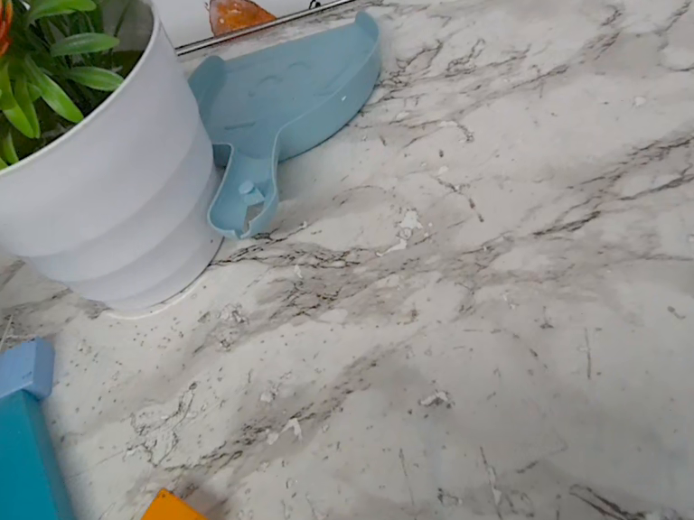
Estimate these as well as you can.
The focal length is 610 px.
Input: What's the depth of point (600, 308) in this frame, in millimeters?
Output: 258 mm
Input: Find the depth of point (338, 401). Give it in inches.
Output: 10 in
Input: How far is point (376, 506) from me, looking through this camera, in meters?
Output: 0.24 m
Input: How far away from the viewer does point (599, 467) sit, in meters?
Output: 0.22 m
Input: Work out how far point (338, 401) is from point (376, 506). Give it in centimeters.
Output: 4 cm
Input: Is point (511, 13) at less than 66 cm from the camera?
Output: Yes
